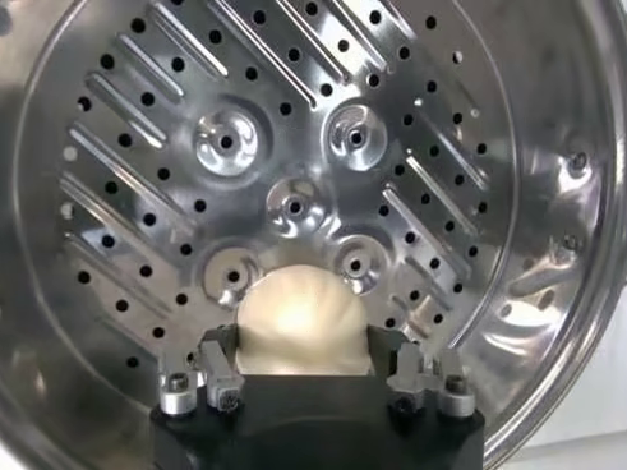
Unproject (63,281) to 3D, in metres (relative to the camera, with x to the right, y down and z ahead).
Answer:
(-0.123, 0.023, 0.195)

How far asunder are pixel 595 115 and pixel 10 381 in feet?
0.923

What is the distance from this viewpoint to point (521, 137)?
25.1 centimetres

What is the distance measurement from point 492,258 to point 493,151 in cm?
6.6

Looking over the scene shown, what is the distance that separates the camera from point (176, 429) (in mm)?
129

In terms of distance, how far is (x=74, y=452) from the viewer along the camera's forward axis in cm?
16.5

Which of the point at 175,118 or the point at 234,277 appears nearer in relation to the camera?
the point at 175,118

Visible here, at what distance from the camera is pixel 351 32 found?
0.221 metres

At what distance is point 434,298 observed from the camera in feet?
0.876

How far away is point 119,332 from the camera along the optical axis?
0.215 meters

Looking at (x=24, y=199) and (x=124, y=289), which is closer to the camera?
(x=24, y=199)

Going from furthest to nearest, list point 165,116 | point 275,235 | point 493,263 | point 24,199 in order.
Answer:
point 493,263, point 275,235, point 165,116, point 24,199

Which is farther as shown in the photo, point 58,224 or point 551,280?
point 551,280

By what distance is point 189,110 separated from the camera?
20.6 cm

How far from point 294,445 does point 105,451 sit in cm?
10.4

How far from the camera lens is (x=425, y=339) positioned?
271 mm

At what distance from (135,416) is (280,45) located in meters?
0.203

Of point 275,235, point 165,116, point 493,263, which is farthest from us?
point 493,263

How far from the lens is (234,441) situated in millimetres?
126

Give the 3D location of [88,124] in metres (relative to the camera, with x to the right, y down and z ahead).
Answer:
(-0.109, -0.053, 0.193)

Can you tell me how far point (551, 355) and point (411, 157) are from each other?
0.126 metres

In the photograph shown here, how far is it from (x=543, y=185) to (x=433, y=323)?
10.3 cm

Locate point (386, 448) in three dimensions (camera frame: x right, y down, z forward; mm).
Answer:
(22, 64, 127)
